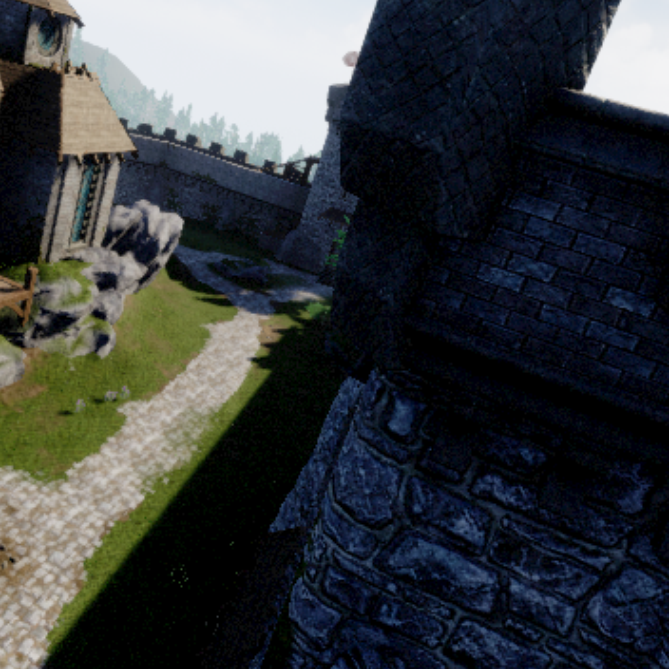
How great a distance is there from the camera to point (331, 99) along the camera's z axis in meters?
53.0

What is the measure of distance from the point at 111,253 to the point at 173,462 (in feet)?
44.3

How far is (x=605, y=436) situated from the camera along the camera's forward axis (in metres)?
5.51

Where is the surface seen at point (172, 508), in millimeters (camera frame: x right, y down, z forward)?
(-6148, 6332, 22930)

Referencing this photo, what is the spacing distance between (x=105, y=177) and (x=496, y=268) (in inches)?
1175

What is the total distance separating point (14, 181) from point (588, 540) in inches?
1125

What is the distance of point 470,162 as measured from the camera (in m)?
4.61

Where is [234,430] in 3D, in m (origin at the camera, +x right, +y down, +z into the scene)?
(-4.86, 4.38, 29.10)

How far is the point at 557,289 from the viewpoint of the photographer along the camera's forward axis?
16.9 feet

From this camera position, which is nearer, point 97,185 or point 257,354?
point 97,185

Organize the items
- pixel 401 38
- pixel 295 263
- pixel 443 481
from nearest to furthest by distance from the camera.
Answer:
pixel 401 38 → pixel 443 481 → pixel 295 263

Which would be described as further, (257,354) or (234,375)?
(257,354)

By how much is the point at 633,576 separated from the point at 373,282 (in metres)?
3.62

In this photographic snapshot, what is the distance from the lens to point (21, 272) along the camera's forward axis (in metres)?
26.6

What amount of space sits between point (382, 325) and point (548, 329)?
131cm

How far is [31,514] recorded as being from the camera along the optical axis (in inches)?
790

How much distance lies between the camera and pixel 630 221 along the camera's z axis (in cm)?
489

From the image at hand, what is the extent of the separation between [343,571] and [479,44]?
5360mm

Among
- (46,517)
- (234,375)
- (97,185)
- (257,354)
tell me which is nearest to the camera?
(46,517)

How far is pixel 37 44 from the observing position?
2678cm

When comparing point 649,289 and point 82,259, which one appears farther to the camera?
point 82,259

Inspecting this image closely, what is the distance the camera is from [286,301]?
4753 centimetres

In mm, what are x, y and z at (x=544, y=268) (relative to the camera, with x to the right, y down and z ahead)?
(1635, -559, 5106)
